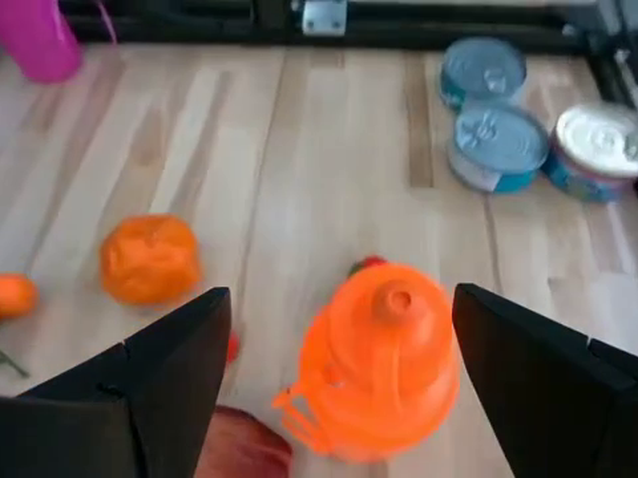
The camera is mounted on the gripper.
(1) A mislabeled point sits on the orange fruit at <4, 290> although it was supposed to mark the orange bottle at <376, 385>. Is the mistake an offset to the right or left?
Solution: left
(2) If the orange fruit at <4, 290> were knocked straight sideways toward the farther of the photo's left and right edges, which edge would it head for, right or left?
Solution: right
